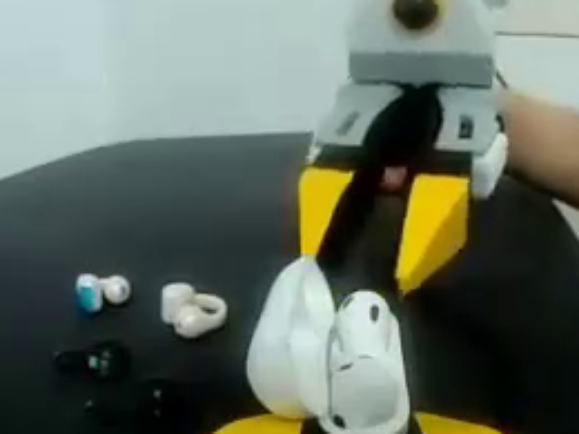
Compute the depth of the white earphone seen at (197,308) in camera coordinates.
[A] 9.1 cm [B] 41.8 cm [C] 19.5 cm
[C]
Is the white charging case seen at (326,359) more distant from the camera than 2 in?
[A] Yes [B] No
[A]
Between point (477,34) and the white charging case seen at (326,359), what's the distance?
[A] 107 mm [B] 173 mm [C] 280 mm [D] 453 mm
[B]
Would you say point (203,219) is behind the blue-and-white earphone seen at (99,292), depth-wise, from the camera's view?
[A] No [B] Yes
[B]
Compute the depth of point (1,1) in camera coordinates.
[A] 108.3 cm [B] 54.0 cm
[B]
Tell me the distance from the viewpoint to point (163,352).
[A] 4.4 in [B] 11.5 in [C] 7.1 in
[C]
